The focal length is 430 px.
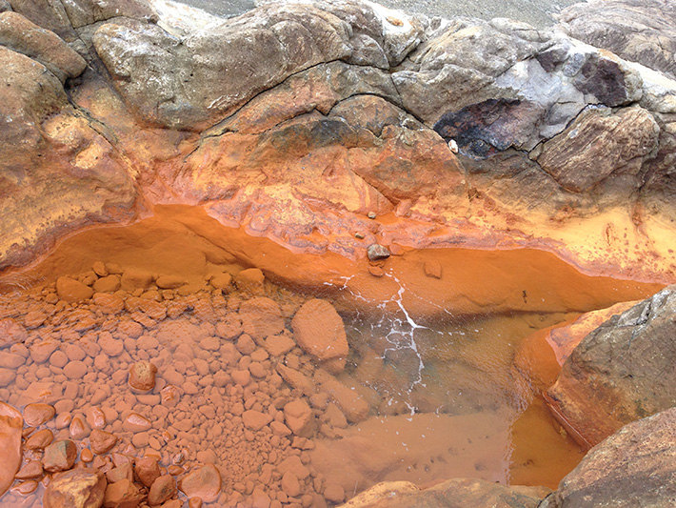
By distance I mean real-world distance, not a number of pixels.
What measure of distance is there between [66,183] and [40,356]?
1746 mm

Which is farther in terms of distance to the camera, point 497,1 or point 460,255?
point 497,1

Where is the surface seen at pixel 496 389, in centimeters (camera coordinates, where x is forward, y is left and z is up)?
(372, -137, -116)

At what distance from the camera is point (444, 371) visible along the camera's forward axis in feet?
12.4

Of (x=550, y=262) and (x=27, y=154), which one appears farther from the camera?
(x=550, y=262)

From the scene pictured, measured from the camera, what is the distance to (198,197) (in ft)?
15.1

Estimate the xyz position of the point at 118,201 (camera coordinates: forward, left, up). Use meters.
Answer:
(4.28, 2.18, 0.52)

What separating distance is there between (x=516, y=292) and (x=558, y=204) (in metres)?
1.33

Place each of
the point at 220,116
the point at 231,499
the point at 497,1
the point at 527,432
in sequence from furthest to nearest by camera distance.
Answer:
the point at 497,1 → the point at 220,116 → the point at 527,432 → the point at 231,499

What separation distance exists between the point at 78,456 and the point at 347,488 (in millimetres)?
1693

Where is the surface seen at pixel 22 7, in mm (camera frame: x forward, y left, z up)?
(4051, 2962, 2314)

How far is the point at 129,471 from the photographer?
2.57 m

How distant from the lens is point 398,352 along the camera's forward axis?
3885mm

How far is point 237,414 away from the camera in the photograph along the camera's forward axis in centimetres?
307

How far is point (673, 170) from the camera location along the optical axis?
5.08m

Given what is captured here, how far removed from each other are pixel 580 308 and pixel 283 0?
4.73 m

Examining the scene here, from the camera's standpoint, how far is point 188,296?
3812 mm

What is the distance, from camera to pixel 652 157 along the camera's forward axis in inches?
198

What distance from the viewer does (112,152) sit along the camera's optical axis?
427 centimetres

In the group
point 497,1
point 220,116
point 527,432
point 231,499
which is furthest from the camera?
point 497,1

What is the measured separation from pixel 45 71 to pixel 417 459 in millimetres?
4581

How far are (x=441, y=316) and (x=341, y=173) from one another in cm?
192

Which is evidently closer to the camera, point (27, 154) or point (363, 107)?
point (27, 154)
